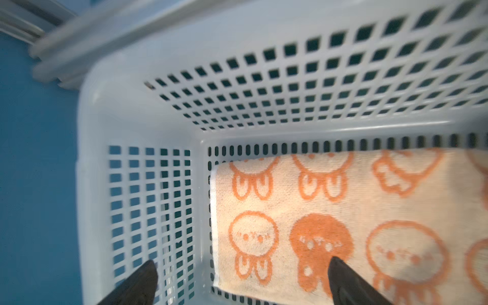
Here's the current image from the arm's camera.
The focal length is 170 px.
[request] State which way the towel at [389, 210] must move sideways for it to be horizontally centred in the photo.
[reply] left
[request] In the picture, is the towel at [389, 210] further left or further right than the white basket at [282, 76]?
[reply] right
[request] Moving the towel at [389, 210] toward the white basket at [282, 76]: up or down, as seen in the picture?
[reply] up
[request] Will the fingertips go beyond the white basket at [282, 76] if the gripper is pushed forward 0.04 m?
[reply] no
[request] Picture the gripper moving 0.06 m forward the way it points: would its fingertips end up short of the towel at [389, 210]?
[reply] no
